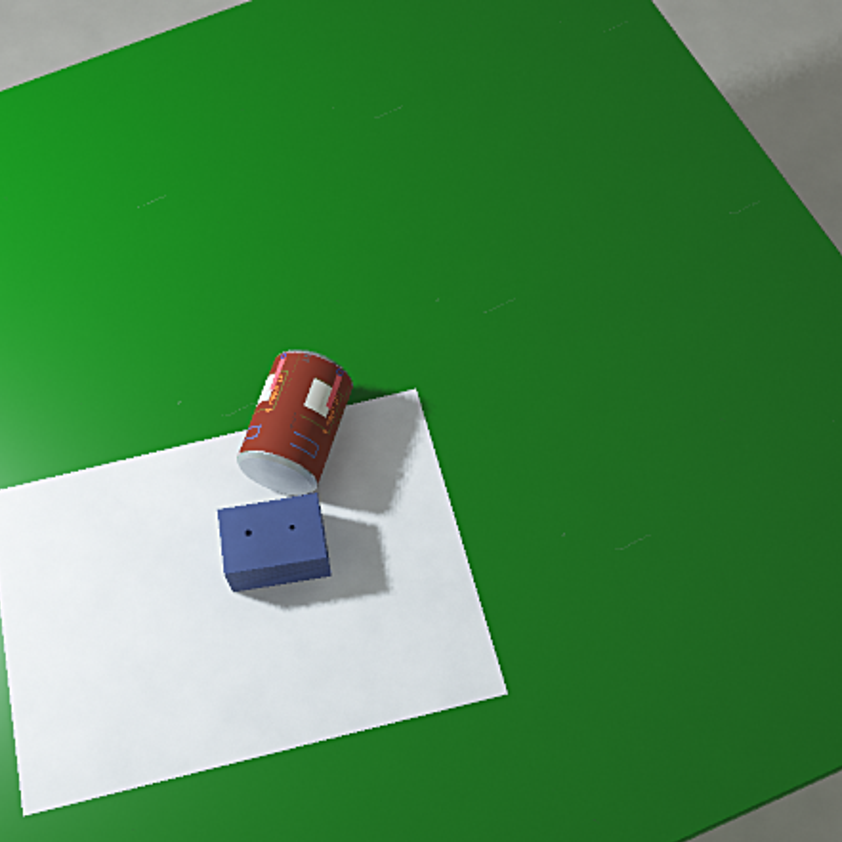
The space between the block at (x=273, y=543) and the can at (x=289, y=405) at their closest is 0.010 metres.
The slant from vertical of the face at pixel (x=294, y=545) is 90 deg.
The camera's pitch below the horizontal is 63 deg.
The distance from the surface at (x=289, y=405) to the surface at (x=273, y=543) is 0.118 metres.
